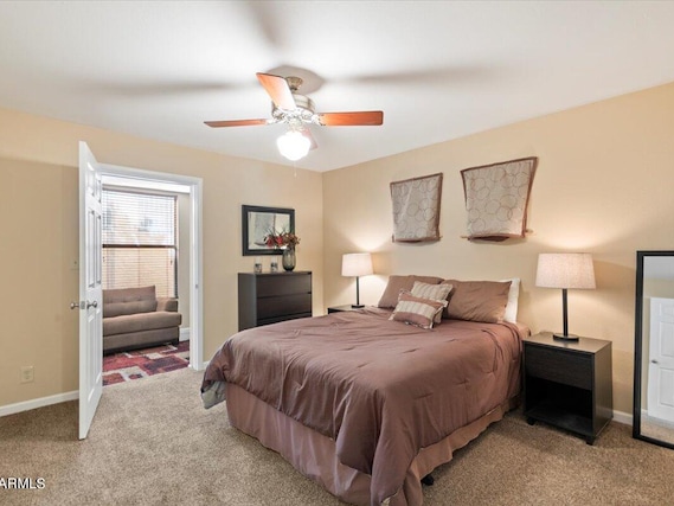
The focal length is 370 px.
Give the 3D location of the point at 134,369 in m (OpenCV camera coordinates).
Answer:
(-2.31, 1.32, 4.27)

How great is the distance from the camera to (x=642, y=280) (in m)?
2.58

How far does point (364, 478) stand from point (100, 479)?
1516mm

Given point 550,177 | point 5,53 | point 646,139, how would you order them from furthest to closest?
point 550,177 > point 646,139 > point 5,53

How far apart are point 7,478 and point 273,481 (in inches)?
60.1

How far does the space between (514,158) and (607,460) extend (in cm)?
234

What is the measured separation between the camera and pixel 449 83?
256 cm

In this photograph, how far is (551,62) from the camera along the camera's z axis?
2.27m

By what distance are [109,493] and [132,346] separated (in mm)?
3385

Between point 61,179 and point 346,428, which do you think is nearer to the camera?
point 346,428

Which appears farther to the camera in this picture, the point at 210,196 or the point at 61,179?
the point at 210,196

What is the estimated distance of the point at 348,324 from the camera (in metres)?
3.09

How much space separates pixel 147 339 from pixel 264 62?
4.29m

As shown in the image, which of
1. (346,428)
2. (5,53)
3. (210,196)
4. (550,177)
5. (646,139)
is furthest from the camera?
(210,196)

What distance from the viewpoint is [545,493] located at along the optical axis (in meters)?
1.95

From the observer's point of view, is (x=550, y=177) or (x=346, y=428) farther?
(x=550, y=177)

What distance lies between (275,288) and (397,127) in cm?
218

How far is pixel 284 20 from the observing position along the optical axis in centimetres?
188

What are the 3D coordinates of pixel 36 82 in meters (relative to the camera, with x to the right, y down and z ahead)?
(-2.04, -1.16, 2.54)

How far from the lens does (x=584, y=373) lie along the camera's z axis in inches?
97.7

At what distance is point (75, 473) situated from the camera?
2.17m

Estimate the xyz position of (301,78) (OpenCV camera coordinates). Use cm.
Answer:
(-23, -114, 246)

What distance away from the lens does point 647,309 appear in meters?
2.57
